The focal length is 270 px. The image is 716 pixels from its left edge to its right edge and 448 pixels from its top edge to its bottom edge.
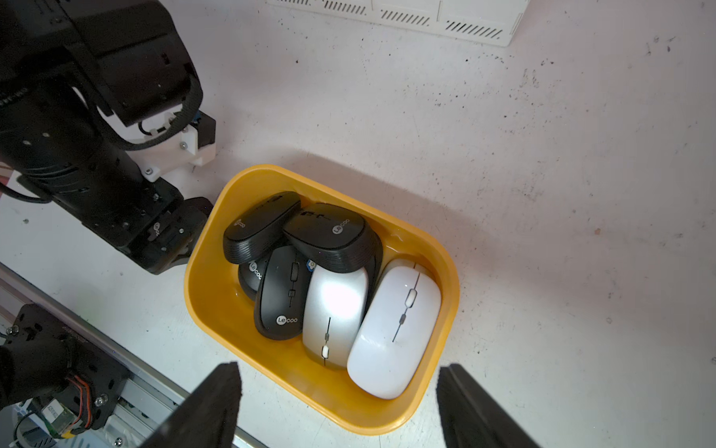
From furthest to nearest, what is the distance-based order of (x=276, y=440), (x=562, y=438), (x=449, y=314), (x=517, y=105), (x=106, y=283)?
(x=106, y=283)
(x=517, y=105)
(x=276, y=440)
(x=562, y=438)
(x=449, y=314)

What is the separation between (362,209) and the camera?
25.0 centimetres

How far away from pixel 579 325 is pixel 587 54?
0.275 m

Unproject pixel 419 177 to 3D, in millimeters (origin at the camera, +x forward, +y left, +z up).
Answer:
(310, -69, 50)

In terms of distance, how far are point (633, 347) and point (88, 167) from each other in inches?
18.87

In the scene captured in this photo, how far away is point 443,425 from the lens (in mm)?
85

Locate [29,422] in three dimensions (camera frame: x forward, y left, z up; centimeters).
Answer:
(29.0, 38.8, -21.9)

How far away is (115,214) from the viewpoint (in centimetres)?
21.9

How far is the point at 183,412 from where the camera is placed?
70 mm

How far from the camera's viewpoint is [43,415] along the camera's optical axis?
0.291 m

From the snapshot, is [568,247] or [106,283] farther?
[106,283]

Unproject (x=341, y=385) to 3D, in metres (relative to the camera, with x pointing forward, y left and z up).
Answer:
(0.253, 0.016, -0.144)

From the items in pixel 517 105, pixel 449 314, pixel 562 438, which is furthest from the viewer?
pixel 517 105

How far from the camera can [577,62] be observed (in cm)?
31.2

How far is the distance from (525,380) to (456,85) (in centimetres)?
30.3

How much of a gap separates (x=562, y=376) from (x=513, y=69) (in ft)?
1.007

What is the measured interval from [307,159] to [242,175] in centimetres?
8.7

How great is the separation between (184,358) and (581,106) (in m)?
0.525

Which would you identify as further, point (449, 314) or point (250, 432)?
point (250, 432)

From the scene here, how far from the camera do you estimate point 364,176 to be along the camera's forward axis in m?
0.319

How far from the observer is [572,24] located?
0.321 meters

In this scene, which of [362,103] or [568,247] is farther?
[362,103]

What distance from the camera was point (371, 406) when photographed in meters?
0.242
